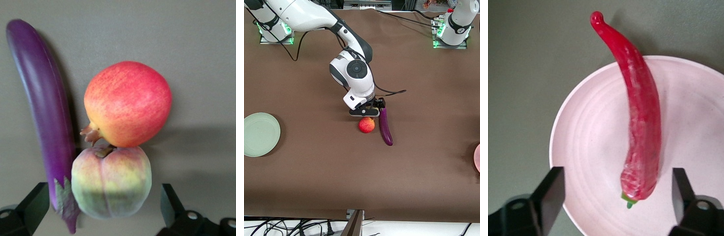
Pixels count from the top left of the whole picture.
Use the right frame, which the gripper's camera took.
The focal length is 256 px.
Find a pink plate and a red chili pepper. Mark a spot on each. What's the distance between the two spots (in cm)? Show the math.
Pink plate: at (718, 138), depth ≈ 21.0 cm
Red chili pepper: at (639, 119), depth ≈ 21.3 cm
Gap in the image plane ≈ 6.7 cm
Depth gap = 21.3 - 21.0 = 0.3 cm
Distance = sqrt(gap in the image plane^2 + depth gap^2) = sqrt(6.7^2 + 0.3^2) = 6.7 cm
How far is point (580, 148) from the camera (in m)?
0.24
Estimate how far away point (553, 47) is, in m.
0.24
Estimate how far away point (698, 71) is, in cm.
19.6
